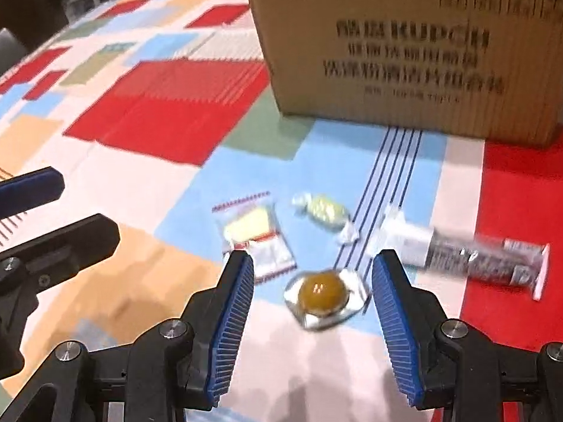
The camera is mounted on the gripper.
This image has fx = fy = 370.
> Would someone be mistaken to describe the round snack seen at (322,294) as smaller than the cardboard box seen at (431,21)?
no
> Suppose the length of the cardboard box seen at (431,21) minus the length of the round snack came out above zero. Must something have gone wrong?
no
